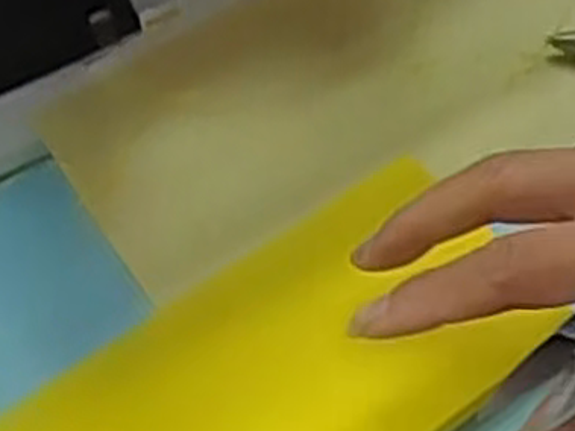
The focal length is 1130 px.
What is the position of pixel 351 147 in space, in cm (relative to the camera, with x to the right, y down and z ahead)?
(2.2, -2.3, 38.1)

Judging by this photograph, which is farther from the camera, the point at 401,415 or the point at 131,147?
the point at 131,147

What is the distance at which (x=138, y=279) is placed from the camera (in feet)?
1.17

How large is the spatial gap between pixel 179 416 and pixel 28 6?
0.398 ft

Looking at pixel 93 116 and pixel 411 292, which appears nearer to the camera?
pixel 411 292

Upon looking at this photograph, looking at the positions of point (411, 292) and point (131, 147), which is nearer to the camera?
point (411, 292)

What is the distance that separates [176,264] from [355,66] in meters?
0.09

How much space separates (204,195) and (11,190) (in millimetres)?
63

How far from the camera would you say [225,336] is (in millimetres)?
320

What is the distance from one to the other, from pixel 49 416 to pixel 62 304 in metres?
0.05

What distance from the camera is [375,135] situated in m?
0.38

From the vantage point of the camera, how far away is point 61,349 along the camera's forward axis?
34.4cm

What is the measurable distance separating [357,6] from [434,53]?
0.105 ft

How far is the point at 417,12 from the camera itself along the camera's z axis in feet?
1.32

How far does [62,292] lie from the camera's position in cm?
35.6

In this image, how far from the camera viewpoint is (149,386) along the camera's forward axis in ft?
1.04

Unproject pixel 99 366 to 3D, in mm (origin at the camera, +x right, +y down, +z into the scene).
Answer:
(-51, 42, 322)

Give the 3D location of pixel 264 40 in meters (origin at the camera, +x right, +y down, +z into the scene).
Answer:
(-0.008, -0.060, 0.387)

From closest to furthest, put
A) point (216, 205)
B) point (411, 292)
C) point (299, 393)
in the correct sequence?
point (411, 292), point (299, 393), point (216, 205)

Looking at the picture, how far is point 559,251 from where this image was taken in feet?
0.84

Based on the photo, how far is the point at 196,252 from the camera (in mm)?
366

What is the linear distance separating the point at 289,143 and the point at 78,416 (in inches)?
4.59

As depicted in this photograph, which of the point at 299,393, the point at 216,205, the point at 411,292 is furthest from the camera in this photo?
the point at 216,205
